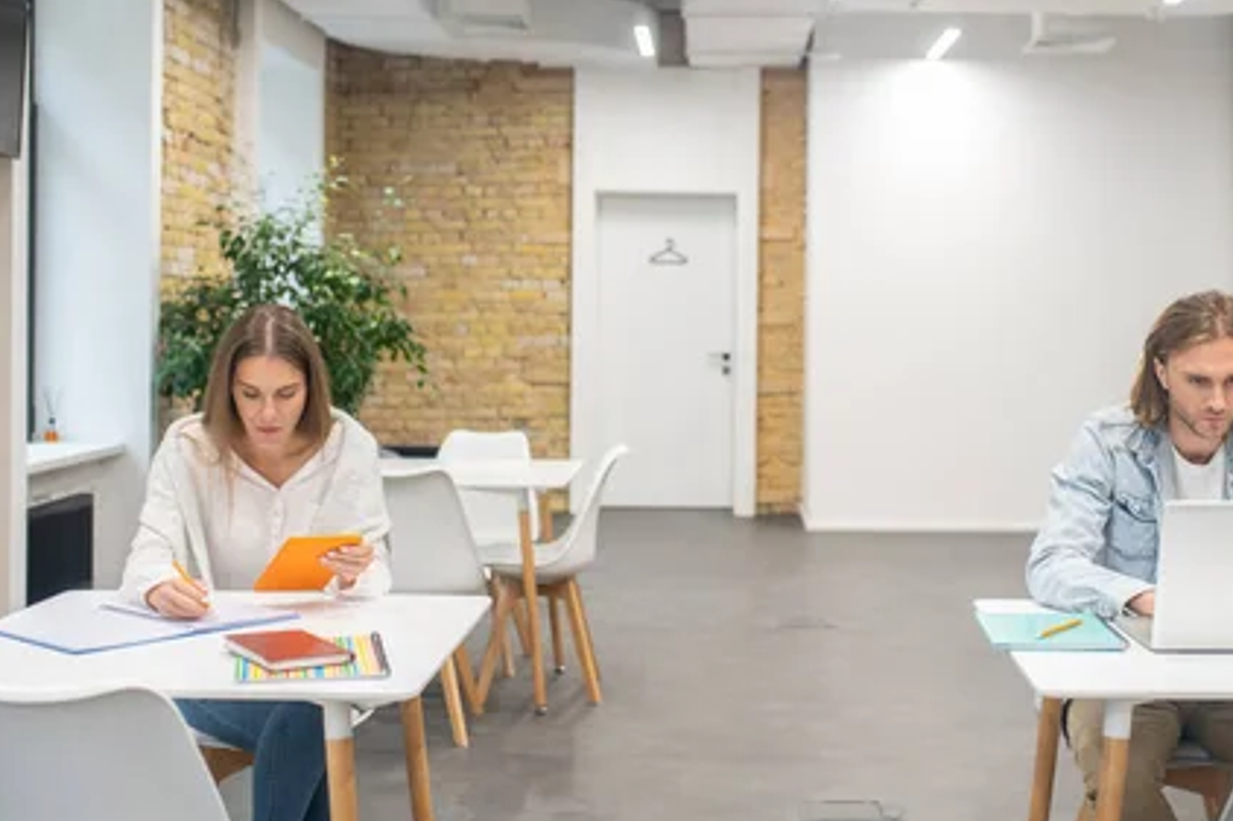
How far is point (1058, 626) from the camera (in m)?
2.76
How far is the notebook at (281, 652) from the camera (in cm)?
253.3
